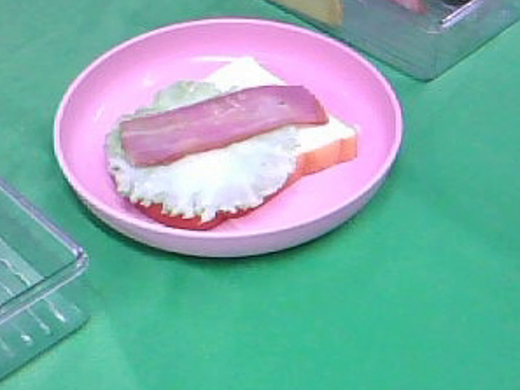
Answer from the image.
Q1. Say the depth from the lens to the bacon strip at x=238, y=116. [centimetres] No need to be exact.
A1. 52 cm

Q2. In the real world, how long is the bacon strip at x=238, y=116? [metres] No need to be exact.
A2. 0.12 m

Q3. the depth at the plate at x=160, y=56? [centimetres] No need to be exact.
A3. 58 cm

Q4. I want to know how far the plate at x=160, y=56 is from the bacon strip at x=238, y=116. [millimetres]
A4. 98 mm

